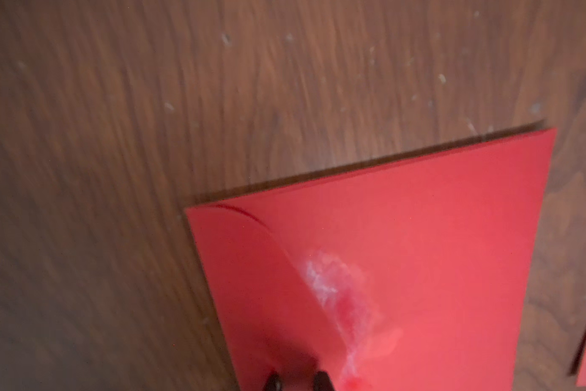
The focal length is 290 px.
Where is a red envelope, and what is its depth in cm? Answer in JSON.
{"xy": [427, 265], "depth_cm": 9.3}
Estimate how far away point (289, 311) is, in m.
0.086
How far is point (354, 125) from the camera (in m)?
0.076
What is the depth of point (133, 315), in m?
0.078
